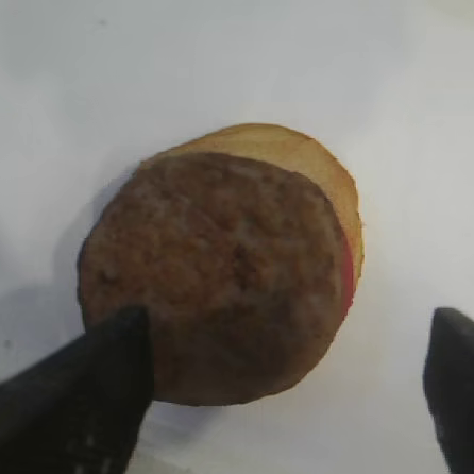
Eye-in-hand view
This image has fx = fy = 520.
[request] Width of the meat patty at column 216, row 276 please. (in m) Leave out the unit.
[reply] 0.089
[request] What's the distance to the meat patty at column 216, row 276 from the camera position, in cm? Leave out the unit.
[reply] 17.1
